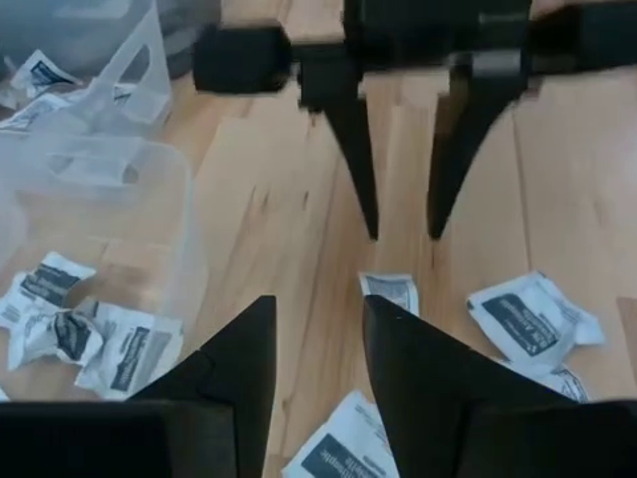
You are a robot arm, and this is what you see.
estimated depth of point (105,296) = 247 millimeters
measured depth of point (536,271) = 257 millimeters
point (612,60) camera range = 172 millimeters
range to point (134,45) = 269 millimeters
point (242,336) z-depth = 79 millimeters
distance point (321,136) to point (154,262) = 154 millimeters
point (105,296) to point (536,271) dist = 253 millimeters
